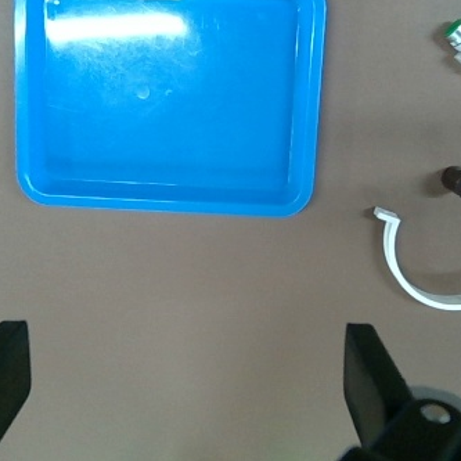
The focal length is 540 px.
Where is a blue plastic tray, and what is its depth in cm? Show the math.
Position in the image: (168, 83)
Endpoints: (16, 84), (319, 95)
Apparent span = √((319 − 16)² + (95 − 84)²) = 303 px
Real span ≈ 33.2 cm
Distance = focal length × real span / apparent span = 540 × 33.2 / 303 = 59.2 cm
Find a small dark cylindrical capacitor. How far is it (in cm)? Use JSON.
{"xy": [460, 180], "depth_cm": 58.6}
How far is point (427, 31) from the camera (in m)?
0.598
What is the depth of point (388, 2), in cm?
59.3
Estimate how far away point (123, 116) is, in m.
0.619
